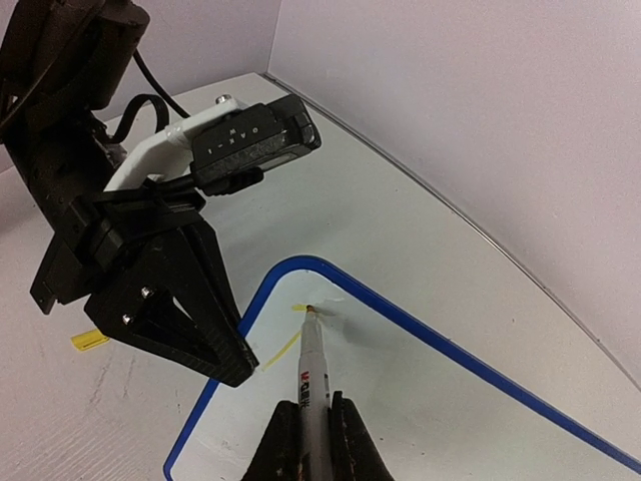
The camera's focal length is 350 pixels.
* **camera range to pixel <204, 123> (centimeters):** 12.9
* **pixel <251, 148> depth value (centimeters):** 12.8
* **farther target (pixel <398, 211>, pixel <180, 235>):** pixel <398, 211>
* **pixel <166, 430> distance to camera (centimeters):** 24.5
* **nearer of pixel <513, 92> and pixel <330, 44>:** pixel <513, 92>
